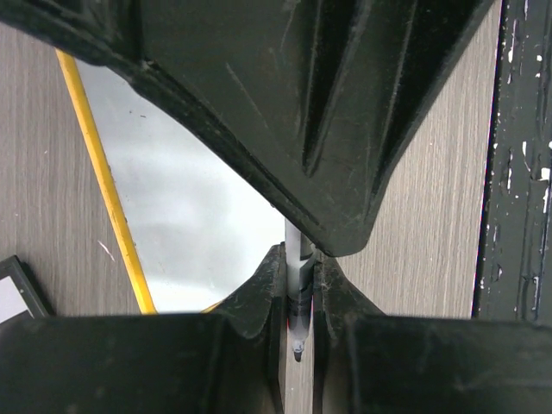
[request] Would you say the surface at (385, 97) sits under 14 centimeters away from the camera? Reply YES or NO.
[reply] YES
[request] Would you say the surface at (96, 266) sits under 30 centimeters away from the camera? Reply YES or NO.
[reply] NO
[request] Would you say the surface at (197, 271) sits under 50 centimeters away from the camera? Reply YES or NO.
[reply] YES
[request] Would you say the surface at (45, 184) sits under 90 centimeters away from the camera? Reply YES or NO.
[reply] YES
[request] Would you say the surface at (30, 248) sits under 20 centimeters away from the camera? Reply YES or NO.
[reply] NO
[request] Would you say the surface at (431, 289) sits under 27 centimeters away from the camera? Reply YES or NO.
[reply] NO
